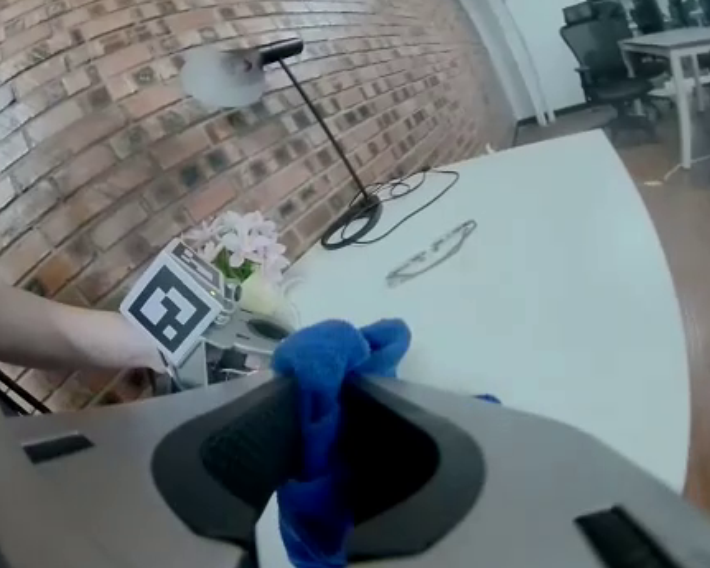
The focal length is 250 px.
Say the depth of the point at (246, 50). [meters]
Roughly 0.308 m.
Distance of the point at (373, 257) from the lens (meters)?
Roughly 0.415 m.
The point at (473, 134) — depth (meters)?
Roughly 1.407 m.
